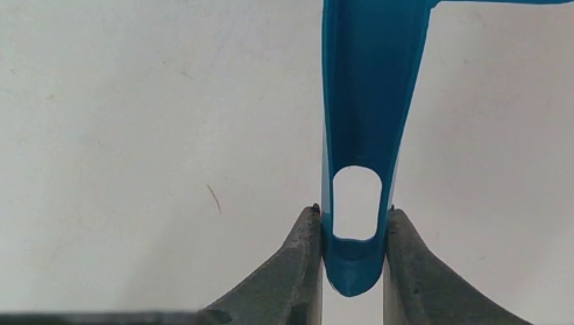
Query: I want to know how far pixel (26, 290) is from the camera. In inches, please.
Result: 8.7 inches
Query: Am I right that pixel (417, 271) is closer to the camera than pixel (448, 140), or not? Return a boolean.
Result: true
Query: How far is pixel (26, 290) to pixel (448, 140) in inches?
Result: 7.8 inches
Query: At what distance from the camera does pixel (234, 43) appear in inches?
Result: 8.2 inches
